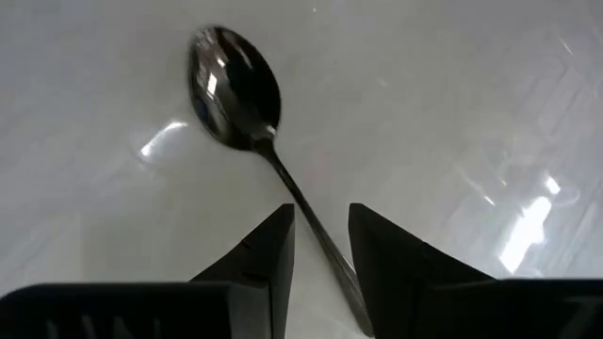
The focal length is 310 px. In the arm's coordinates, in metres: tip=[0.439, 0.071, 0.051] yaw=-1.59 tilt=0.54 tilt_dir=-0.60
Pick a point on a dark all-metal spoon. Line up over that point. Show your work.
Dark all-metal spoon: pixel (236, 85)
Where the gripper would land: (293, 213)
Offset right in the picture ≈ -0.031 m
Offset up in the picture ≈ 0.057 m
Picture right, in the arm's axes = (cos(yaw), sin(yaw)) = (cos(-1.59), sin(-1.59)) = (-0.019, -1.000)
Picture up, in the arm's axes = (-sin(yaw), cos(yaw)) = (1.000, -0.019)
Move = offset right × picture right + offset up × picture up = -0.031 × (-0.019, -1.000) + 0.057 × (1.000, -0.019) = (0.058, 0.030) m
Goal = tip + move = (0.439, 0.071) + (0.058, 0.030) = (0.497, 0.101) m
Distance to move = √(0.058² + 0.030²) = 0.065 m
Already lined up (within 0.02 m)? 0.065 ≥ 0.02, so no
